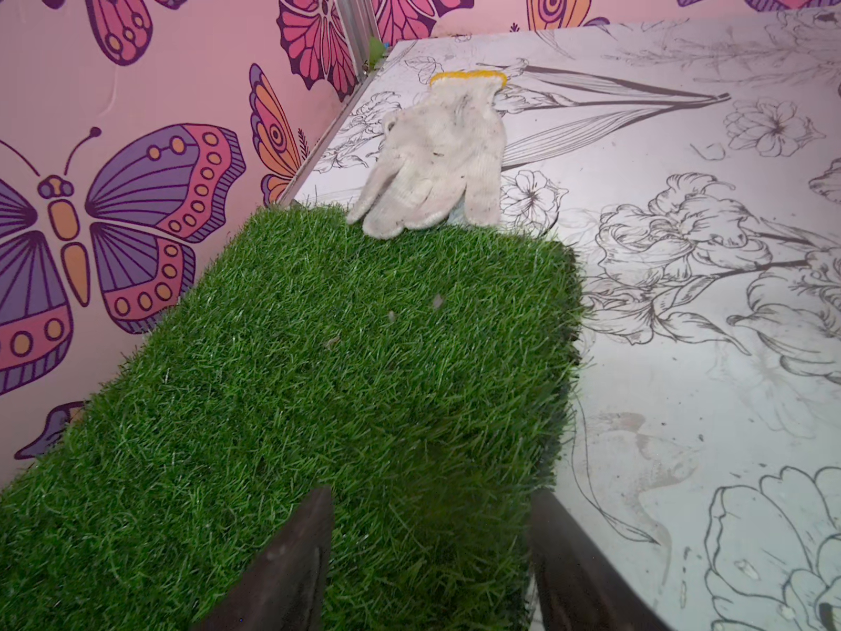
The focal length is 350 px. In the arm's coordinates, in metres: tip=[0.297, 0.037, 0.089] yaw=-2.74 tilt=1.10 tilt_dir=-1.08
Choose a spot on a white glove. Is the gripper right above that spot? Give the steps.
White glove: pixel (443, 150)
Spot straight below the gripper: (456, 539)
Offset right in the picture ≈ 0.006 m (measured in the arm's xy plane; from this camera angle, the point appears left of the landing spot)
Offset up in the picture ≈ 0.264 m
Picture right, in the arm's axes = (cos(yaw), sin(yaw)) = (cos(-2.74), sin(-2.74)) = (-0.920, -0.391)
Picture up, in the arm's axes = (-sin(yaw), cos(yaw)) = (0.391, -0.920)
Move = offset right * picture right + offset up * picture up = 0.006 * (-0.920, -0.391) + 0.264 * (0.391, -0.920) = (0.098, -0.245) m
Goal = tip + move = (0.297, 0.037) + (0.098, -0.245) = (0.395, -0.208) m
Distance to move = sqrt(0.098^2 + (-0.245)^2) = 0.264 m
Lined up (within 0.02 m)? 0.264 >= 0.02, so no
